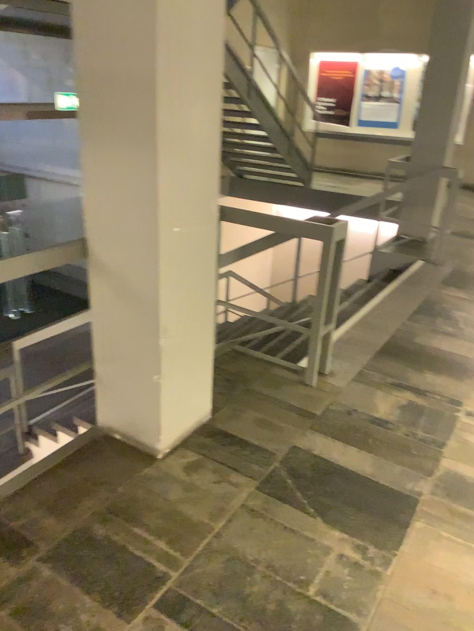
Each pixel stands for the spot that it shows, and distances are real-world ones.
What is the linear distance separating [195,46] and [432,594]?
2.01 metres

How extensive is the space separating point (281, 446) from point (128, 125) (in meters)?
1.50

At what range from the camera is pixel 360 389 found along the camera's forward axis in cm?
288

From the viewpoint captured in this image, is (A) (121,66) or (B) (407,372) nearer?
(A) (121,66)

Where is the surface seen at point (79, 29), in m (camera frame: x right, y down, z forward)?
(-0.50, -0.90, 1.68)

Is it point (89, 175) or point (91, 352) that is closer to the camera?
point (89, 175)

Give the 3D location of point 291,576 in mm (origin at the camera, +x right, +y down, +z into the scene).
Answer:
(183, 890, 1739)

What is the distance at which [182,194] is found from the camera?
2012 millimetres

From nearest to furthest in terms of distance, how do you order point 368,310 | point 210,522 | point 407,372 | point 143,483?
point 210,522
point 143,483
point 407,372
point 368,310

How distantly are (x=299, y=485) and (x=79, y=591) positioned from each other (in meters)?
0.91

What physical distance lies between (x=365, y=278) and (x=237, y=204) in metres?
2.38

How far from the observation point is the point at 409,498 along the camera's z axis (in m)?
2.11

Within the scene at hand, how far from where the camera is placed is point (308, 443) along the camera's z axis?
241cm

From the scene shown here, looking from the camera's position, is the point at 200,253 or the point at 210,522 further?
the point at 200,253

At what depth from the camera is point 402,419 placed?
2641 mm

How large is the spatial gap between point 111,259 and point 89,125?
1.55 ft

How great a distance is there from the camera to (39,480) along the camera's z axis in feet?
6.85

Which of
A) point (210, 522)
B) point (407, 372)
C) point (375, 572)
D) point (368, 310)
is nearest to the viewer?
point (375, 572)

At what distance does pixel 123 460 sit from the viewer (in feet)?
7.30

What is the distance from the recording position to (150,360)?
2068mm

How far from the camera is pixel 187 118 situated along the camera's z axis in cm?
192

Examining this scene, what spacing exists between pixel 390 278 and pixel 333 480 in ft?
9.50

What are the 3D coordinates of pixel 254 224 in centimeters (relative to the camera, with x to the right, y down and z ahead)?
(10, -44, 275)
